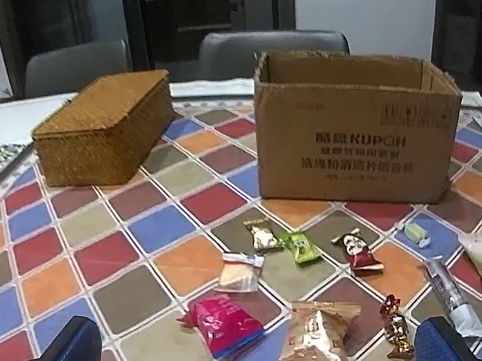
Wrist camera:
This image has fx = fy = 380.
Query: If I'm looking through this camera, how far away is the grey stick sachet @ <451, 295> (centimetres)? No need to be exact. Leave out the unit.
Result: 32
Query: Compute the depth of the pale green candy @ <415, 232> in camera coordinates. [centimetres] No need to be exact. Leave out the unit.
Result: 40
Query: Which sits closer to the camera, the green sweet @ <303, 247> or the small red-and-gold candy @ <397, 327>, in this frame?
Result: small red-and-gold candy
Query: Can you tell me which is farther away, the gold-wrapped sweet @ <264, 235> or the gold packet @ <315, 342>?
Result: gold-wrapped sweet
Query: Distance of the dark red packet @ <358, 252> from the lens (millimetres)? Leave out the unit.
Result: 365
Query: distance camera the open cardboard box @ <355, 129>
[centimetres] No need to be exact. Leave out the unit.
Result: 40
